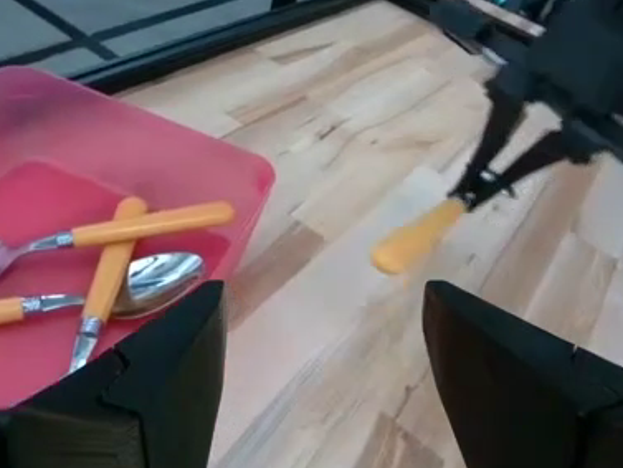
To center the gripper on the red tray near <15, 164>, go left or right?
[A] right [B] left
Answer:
[B]
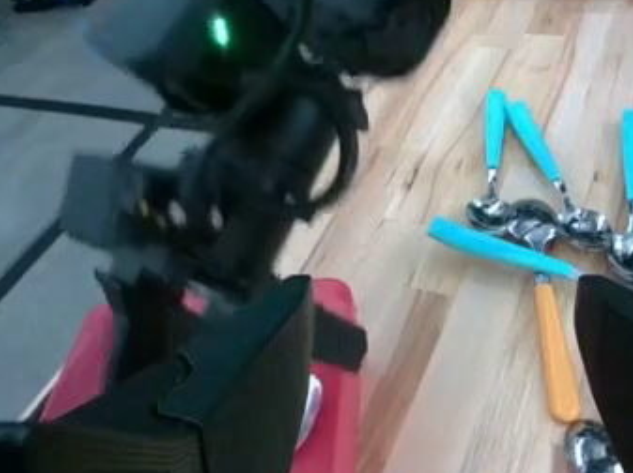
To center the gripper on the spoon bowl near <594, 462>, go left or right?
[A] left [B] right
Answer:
[B]
